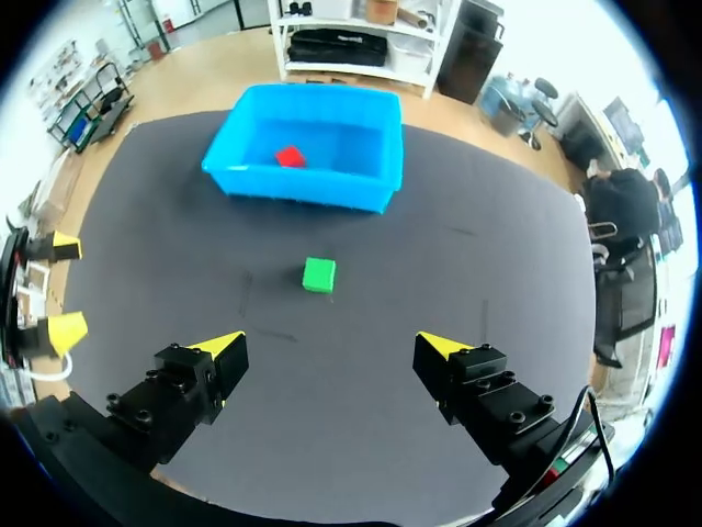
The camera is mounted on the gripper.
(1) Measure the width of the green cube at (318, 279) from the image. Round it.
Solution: It measures about 3 cm.
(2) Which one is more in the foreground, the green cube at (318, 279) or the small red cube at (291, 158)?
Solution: The closer one is the green cube.
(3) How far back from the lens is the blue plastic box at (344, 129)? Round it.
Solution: I'd estimate 32 cm.
